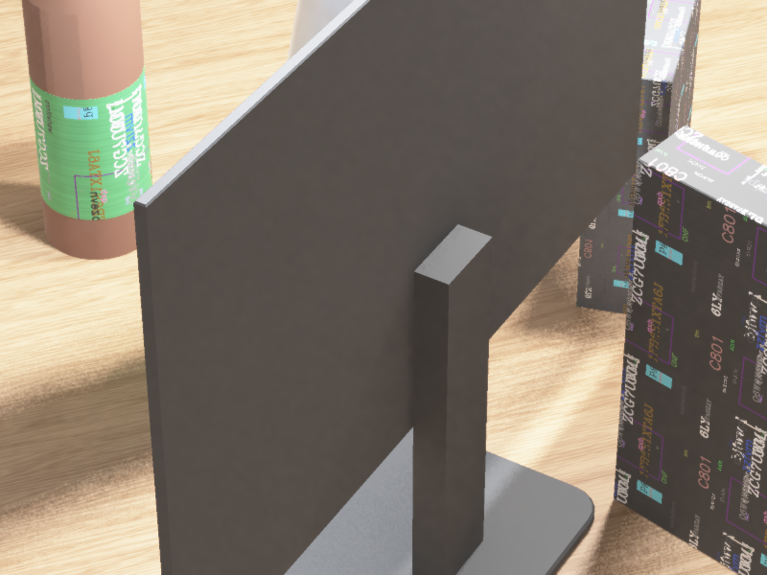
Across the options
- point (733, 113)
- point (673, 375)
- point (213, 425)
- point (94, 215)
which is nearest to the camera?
point (213, 425)

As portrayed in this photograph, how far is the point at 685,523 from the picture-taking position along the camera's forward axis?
1.929 m

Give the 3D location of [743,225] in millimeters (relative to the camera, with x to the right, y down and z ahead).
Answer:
(226, -39, 1741)

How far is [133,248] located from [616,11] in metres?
0.492

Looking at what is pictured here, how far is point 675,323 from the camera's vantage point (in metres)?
1.833

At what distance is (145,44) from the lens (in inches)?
94.92

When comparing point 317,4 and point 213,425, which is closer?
point 213,425

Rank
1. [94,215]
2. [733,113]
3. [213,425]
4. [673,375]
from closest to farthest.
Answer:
[213,425] < [673,375] < [94,215] < [733,113]

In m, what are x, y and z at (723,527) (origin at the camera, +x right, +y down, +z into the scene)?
(0.233, 0.165, 1.902)

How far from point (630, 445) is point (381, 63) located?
448 millimetres

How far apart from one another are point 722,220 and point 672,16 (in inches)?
13.18

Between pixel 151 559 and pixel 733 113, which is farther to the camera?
pixel 733 113

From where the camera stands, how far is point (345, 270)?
1644 millimetres

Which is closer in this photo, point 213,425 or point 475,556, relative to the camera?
point 213,425

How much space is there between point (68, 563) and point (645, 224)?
1.538 ft

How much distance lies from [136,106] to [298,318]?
0.548 metres

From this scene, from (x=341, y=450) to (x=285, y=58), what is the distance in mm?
732

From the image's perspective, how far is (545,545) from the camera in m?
1.924

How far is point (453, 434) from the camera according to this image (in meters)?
1.811

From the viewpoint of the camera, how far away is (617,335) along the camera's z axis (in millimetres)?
2111

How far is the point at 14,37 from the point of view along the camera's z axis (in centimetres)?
241.9

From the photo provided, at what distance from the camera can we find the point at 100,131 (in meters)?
2.105

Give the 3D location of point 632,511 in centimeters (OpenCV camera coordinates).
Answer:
(17.6, 15.8, 196.5)
